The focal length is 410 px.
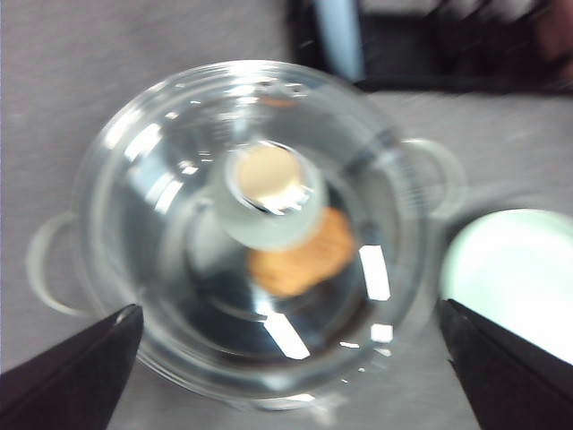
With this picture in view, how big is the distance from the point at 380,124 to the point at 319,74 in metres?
0.061

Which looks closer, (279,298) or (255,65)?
(255,65)

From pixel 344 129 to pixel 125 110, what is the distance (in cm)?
16.4

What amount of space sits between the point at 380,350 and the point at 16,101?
45.5 centimetres

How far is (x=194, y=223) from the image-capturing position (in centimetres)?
37.5

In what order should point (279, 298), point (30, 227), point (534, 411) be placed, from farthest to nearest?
point (30, 227) → point (279, 298) → point (534, 411)

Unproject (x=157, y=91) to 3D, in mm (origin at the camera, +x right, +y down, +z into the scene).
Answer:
(-103, -89, 297)

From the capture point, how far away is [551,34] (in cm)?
51.5

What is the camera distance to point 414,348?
395 mm

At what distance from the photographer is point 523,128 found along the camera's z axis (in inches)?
19.60

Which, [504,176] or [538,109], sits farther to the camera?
[538,109]

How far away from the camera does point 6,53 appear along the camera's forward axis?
0.464m

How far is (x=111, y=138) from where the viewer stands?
28.2cm

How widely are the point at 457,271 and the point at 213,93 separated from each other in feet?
0.953

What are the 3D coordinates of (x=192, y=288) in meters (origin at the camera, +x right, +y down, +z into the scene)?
(-0.092, 0.064, 0.356)

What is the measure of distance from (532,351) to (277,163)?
0.169 m

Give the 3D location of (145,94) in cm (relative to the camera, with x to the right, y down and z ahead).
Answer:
(-11.1, -8.7, 29.6)

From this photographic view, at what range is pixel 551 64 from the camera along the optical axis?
0.516m

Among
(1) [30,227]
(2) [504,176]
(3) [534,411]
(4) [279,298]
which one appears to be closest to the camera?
(3) [534,411]

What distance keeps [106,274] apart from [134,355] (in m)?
0.174

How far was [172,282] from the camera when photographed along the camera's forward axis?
349mm

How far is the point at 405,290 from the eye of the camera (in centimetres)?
28.5

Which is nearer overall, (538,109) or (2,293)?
(2,293)
